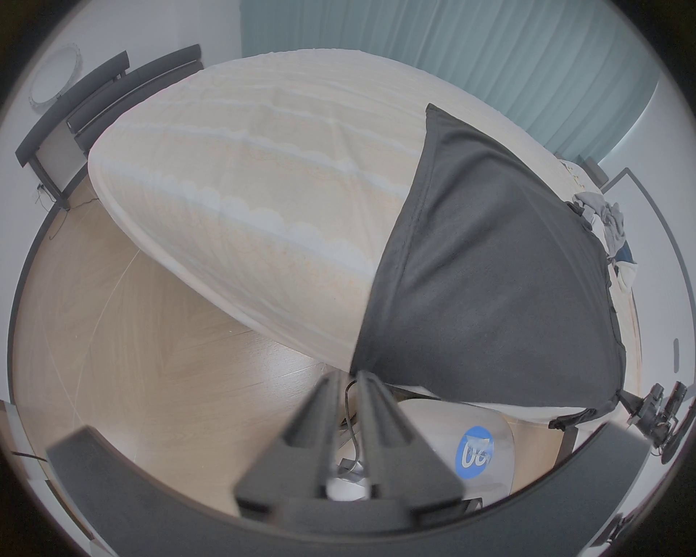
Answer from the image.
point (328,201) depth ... 0.125 meters.
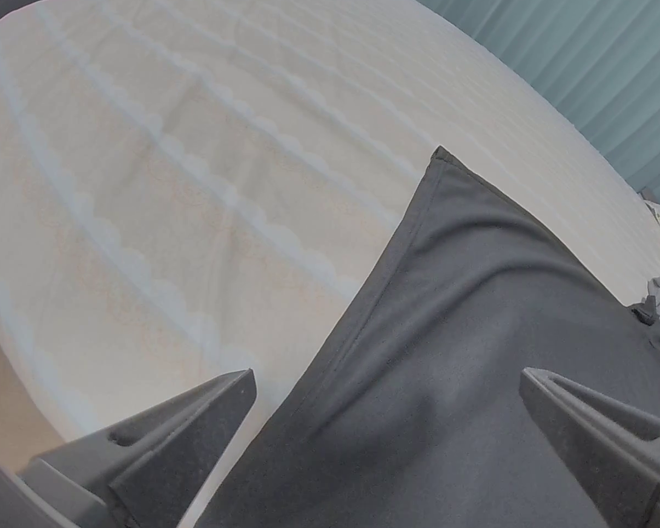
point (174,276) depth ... 0.158 meters.
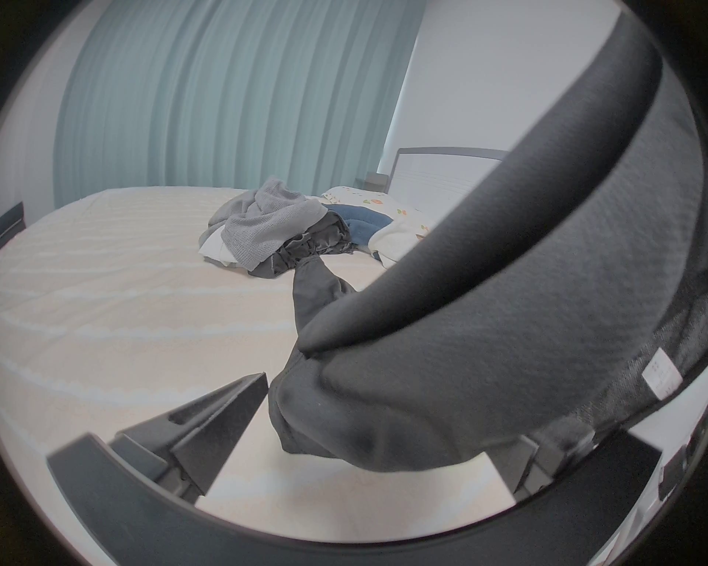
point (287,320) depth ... 0.226 meters.
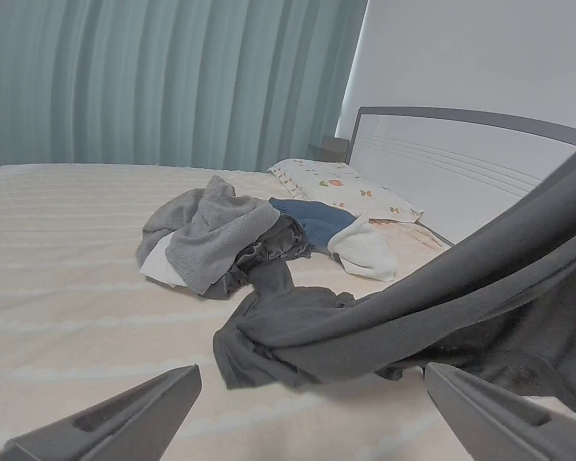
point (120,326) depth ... 0.262 meters.
